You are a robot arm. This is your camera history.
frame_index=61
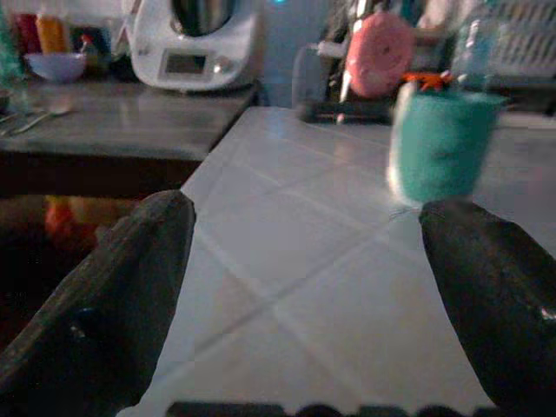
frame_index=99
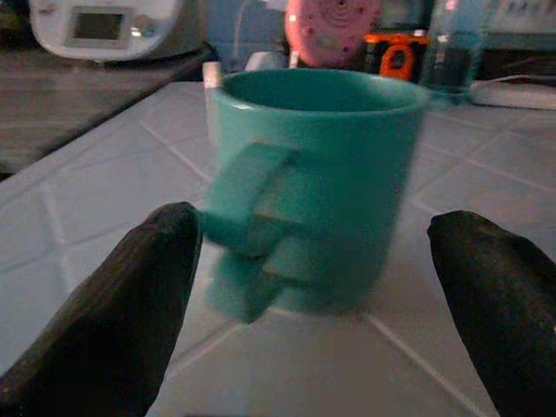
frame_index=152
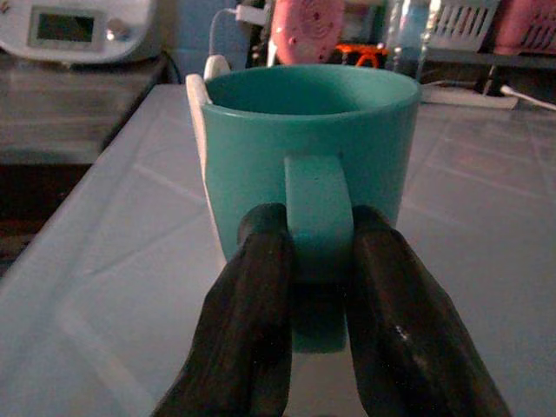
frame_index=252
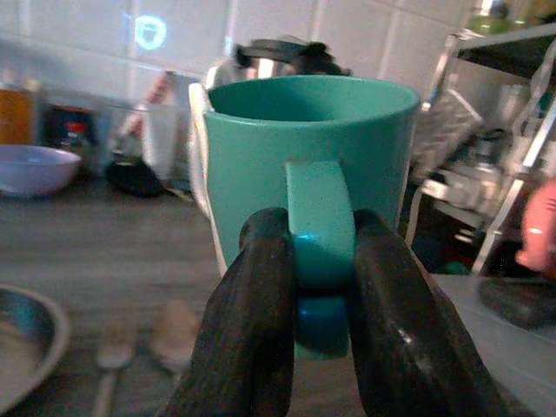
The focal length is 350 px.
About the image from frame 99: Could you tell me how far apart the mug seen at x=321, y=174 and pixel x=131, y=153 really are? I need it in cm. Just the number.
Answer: 26.0
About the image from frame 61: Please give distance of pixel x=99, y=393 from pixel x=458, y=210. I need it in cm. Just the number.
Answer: 8.7
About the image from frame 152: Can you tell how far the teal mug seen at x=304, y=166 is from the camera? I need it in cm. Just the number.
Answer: 8.8
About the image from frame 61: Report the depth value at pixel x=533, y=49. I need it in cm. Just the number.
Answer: 69.1
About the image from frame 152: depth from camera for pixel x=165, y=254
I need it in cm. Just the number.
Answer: 20.0
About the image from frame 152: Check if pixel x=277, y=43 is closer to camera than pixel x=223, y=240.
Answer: no
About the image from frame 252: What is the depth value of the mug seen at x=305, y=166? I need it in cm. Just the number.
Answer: 9.4
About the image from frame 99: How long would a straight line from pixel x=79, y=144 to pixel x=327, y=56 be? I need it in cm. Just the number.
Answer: 35.5
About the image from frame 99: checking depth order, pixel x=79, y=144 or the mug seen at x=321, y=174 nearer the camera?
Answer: mug seen at x=321, y=174
